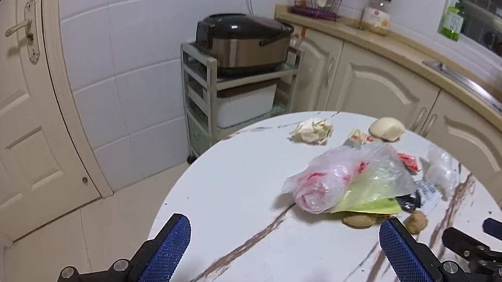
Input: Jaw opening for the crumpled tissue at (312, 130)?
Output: 4.4 cm.
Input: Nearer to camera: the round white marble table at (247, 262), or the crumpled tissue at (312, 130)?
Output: The round white marble table.
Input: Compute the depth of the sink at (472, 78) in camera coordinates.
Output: 89.3 cm.
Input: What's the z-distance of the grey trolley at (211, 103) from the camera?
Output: 83.6 cm.
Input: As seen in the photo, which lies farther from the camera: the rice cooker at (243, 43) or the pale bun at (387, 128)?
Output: The rice cooker.
